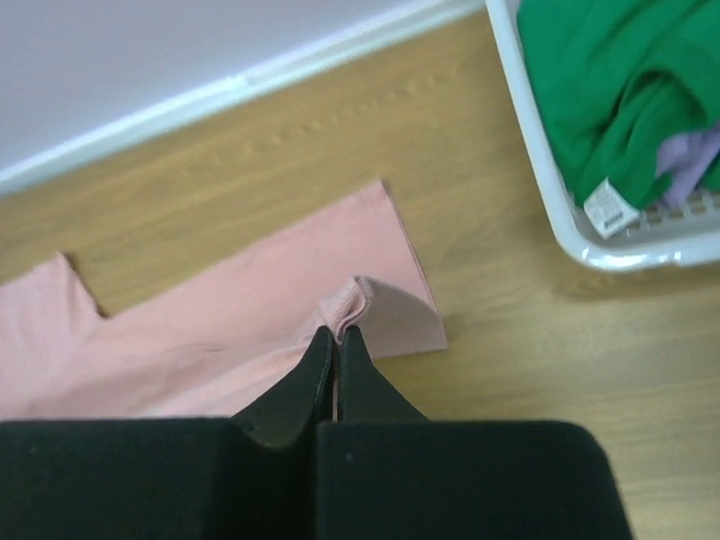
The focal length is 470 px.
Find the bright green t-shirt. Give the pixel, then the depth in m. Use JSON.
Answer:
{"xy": [606, 70], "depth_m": 0.301}

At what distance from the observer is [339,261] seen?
47.4 centimetres

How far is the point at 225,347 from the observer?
0.50 metres

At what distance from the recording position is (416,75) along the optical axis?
0.49 meters

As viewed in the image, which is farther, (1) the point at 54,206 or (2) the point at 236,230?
(1) the point at 54,206

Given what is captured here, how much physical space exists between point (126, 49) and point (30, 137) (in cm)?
23.5

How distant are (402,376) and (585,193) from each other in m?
0.22

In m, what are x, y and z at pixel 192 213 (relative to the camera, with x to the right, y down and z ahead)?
(-0.197, -0.066, 0.554)

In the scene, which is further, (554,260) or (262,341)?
(262,341)

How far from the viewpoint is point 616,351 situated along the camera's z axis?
1.229ft

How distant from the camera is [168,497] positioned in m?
0.03

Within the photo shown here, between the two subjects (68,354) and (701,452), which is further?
(68,354)

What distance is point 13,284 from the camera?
634 mm

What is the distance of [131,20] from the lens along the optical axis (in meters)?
0.48

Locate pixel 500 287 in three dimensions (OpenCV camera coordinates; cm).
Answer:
(12.4, 1.6, 41.6)

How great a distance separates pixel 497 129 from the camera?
1.469 feet

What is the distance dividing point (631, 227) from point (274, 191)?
346mm

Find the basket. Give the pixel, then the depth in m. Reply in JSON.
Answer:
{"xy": [624, 255], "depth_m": 0.292}

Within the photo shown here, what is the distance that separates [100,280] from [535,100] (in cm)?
52.8
